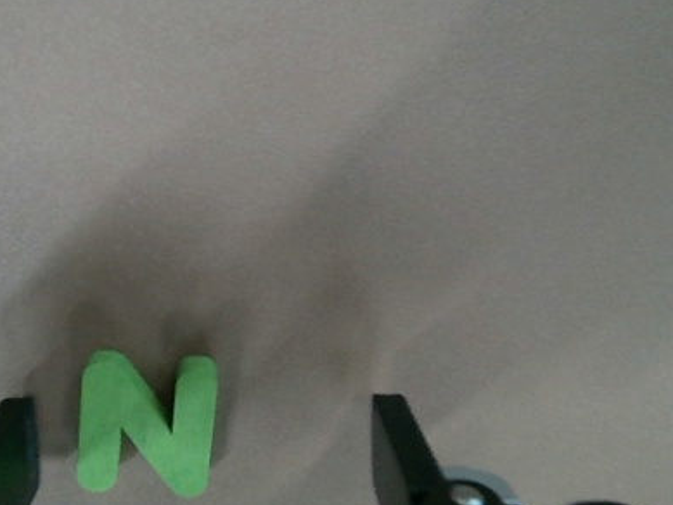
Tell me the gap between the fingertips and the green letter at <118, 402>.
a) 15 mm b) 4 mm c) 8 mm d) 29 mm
d)
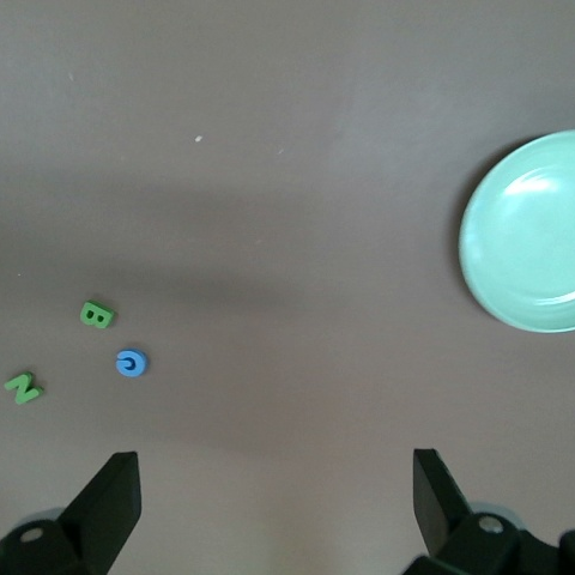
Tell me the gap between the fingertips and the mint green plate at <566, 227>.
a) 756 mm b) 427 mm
b)
